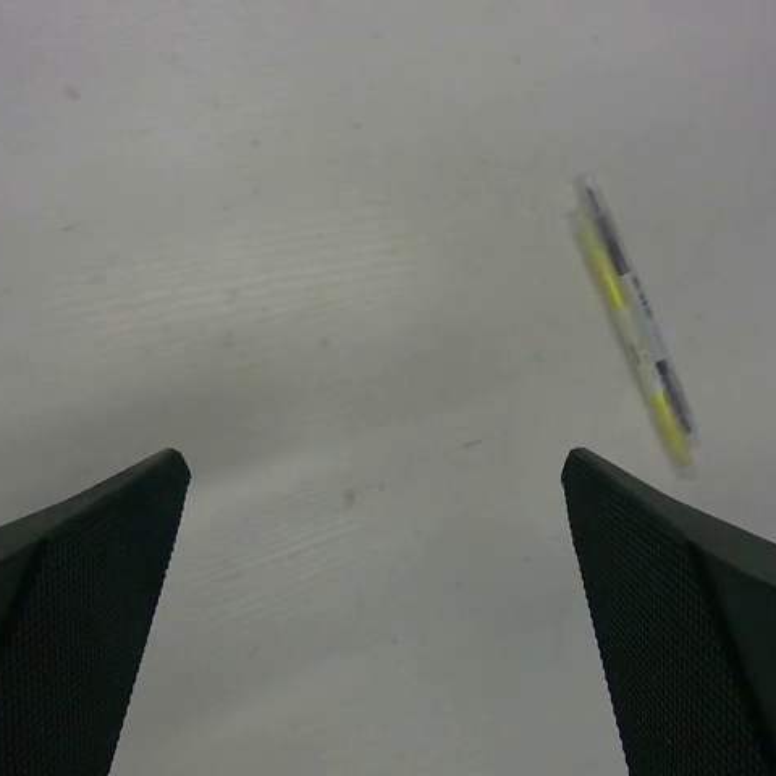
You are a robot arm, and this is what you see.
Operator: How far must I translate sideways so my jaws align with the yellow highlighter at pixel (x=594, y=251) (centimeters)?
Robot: right 10.3 centimeters
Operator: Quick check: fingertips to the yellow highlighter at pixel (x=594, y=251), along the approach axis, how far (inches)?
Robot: 6.9 inches
